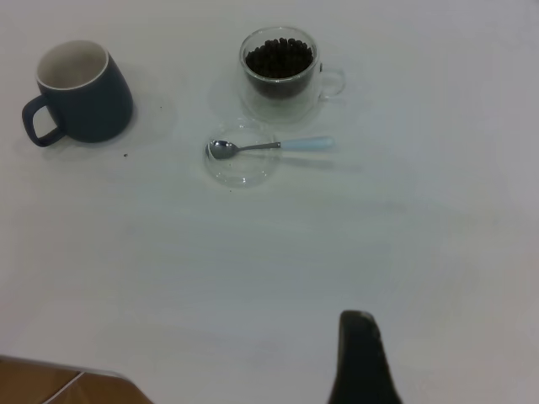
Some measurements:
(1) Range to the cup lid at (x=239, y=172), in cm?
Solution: 57.1 cm
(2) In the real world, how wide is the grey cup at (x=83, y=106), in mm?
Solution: 96 mm
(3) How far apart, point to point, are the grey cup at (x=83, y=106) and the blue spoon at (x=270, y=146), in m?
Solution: 0.206 m
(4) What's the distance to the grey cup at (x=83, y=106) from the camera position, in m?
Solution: 0.548 m
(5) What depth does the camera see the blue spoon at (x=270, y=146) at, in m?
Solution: 0.586 m
